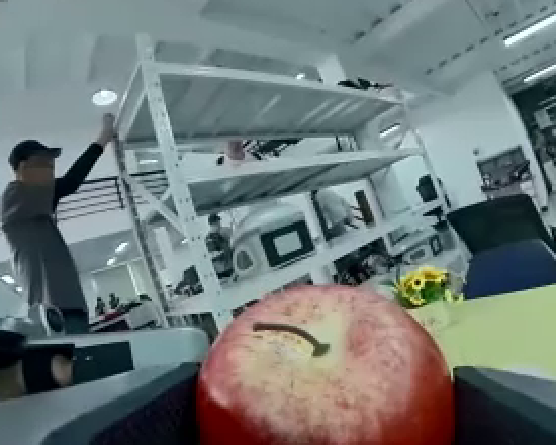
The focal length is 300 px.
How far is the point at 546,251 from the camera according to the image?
817mm

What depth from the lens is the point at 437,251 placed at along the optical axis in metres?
2.10

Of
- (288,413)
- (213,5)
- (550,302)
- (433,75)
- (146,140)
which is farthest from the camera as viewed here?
(433,75)

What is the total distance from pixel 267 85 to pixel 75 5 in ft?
4.12

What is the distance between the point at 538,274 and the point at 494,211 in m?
0.48

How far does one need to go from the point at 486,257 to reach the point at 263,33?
217.6cm

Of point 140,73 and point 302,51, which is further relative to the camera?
point 302,51

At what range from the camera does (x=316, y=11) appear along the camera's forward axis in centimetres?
234.7

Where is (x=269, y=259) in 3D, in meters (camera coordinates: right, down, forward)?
(-0.034, 0.150, 1.220)

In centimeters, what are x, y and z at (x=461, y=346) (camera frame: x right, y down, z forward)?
(40.6, 28.5, 58.0)

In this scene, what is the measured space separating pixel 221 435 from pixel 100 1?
7.148 ft

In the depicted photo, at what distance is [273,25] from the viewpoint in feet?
7.40

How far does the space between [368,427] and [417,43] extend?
429.1 centimetres

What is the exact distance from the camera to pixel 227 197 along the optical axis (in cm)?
155.9

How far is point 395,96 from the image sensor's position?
2163mm

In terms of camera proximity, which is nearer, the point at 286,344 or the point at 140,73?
the point at 286,344

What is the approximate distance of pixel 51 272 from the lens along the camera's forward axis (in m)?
1.19

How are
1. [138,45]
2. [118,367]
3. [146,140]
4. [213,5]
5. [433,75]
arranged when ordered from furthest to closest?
[433,75], [213,5], [146,140], [138,45], [118,367]

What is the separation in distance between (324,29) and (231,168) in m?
2.36

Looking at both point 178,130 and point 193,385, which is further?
point 178,130

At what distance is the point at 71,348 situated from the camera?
0.462ft

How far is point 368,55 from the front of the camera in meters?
3.06

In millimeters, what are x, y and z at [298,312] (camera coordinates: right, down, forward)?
(5, 26, 85)
